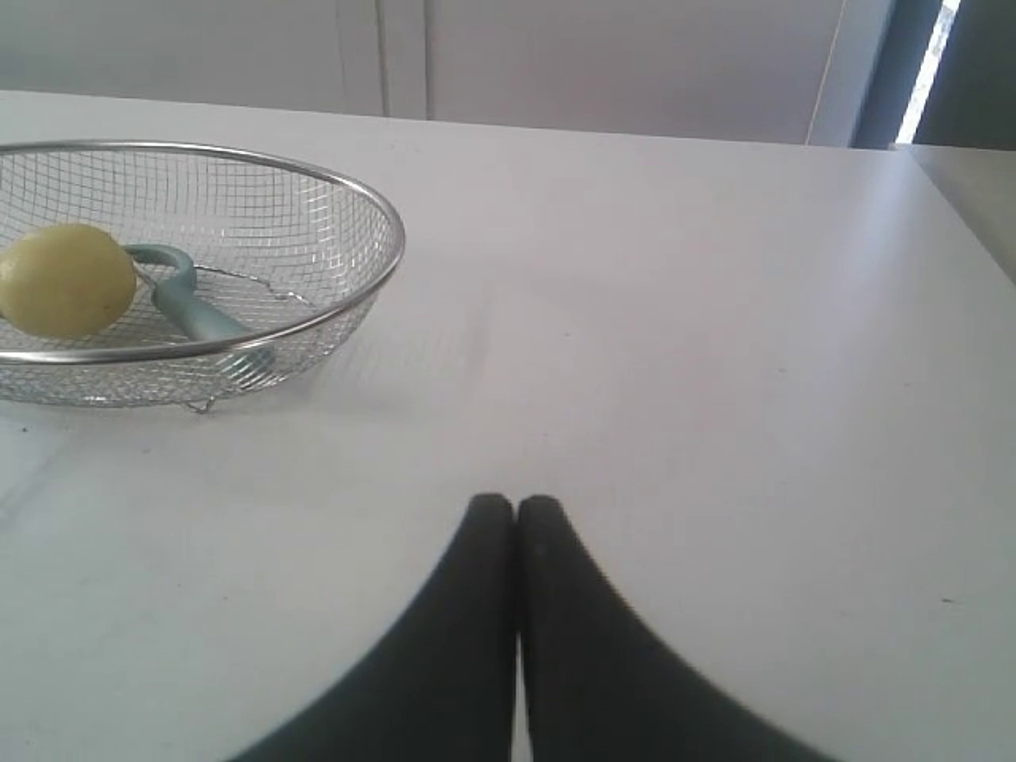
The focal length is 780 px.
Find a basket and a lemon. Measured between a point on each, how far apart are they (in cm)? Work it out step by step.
Basket: pixel (294, 245), depth ≈ 46.5 cm
Lemon: pixel (69, 281), depth ≈ 38.1 cm
Difference across the image ≈ 9.0 cm
Depth difference = 46.5 - 38.1 = 8.4 cm
Total distance = √(difference across the image² + depth difference²) = √(9.0² + 8.4²) = 12.3 cm
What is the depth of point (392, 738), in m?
0.06
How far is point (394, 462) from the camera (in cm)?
34.7
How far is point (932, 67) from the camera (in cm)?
104.5
